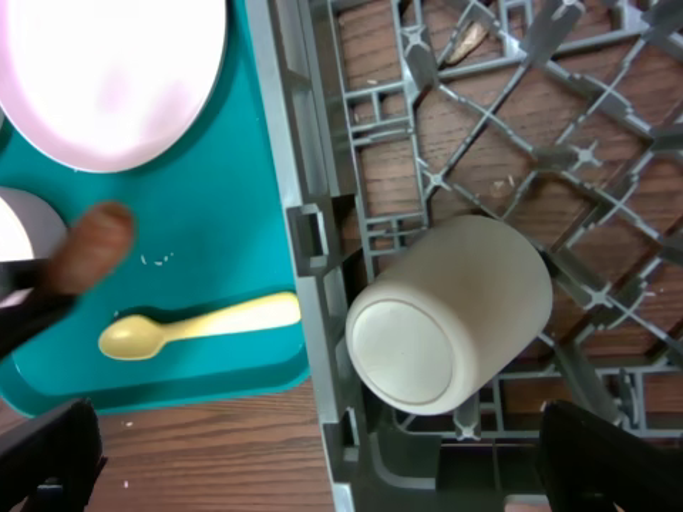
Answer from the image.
Between saying the white cup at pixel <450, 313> is on the photo's right and saying it is on the photo's left, which is accurate, the second or the first?
Answer:
The first.
To drag the white-pinkish plate at pixel <101, 66> toward the middle of the image, which side of it do you hold, right or left?
Answer:
Right.
When laying out callouts, which side of the white cup, left or right, is nearer the gripper?
Answer:
Left.
